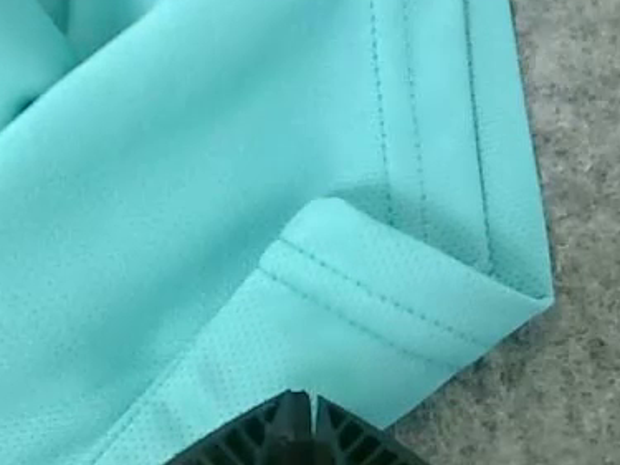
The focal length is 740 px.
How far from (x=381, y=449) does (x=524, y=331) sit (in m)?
0.042

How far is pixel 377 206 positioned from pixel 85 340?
2.30 inches

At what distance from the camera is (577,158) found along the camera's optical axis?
14.2 cm

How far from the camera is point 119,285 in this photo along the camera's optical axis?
0.449 feet

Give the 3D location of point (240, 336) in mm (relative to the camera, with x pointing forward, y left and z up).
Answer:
(134, 13, -19)

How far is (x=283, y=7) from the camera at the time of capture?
14.3 cm

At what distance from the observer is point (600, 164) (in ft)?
0.462

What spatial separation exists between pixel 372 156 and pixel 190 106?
0.034m

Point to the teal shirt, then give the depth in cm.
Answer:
[65,144], 13.3 cm

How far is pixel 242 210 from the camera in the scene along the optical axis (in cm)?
14.2

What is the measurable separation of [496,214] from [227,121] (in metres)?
0.053

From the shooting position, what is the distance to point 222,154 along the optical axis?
0.464ft

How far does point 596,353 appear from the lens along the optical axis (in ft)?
0.436

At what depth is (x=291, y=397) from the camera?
127 mm

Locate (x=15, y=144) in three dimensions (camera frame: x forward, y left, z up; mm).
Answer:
(131, 49, 14)
